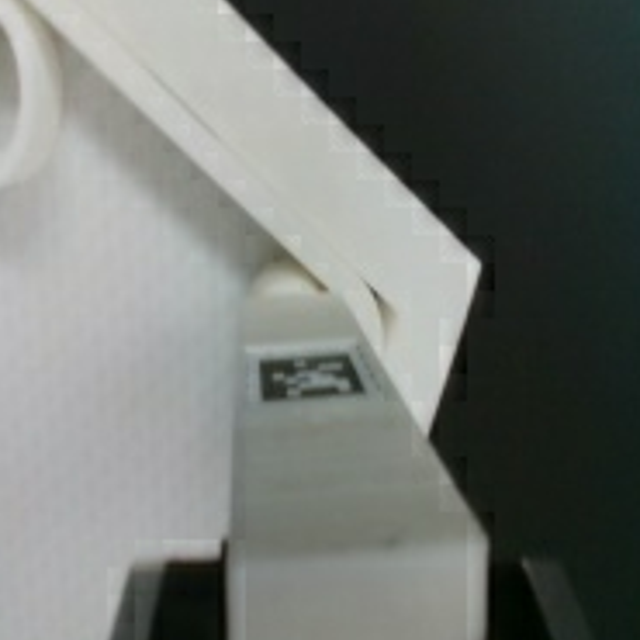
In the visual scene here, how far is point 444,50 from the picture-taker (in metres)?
0.190

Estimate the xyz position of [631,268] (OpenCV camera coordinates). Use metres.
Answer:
(0.115, -0.011, 0.206)

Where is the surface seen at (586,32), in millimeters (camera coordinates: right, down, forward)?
(94, -57, 195)

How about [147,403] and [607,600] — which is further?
[607,600]

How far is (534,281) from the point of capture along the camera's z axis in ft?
0.665

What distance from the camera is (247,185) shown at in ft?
0.522

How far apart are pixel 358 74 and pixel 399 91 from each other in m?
0.015

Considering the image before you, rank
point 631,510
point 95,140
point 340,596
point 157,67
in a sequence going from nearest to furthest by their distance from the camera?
1. point 340,596
2. point 157,67
3. point 95,140
4. point 631,510

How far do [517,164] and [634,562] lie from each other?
0.104m

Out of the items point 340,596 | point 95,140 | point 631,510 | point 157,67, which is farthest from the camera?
point 631,510

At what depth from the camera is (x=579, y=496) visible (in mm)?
215

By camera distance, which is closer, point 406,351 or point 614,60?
point 406,351

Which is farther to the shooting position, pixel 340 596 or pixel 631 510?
pixel 631 510

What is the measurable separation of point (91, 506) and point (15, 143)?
3.00 inches

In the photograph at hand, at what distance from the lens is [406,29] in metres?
0.188

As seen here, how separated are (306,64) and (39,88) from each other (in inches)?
3.22

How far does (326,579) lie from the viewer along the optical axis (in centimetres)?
6.5

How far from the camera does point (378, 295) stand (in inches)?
6.70

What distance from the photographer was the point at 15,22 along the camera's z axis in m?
0.145

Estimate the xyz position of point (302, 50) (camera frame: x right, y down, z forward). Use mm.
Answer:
(-6, -51, 184)

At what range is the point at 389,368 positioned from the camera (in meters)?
0.171

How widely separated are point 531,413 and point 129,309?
14.7cm

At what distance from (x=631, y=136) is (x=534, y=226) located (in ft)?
0.130
